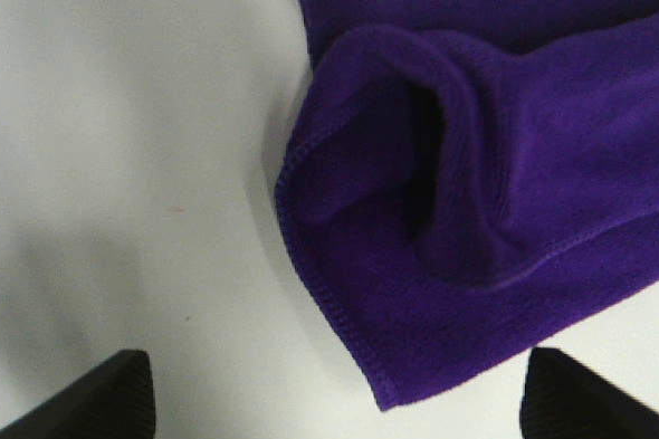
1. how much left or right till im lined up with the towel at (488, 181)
Right: 0.046 m
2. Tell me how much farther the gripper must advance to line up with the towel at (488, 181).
0.058 m
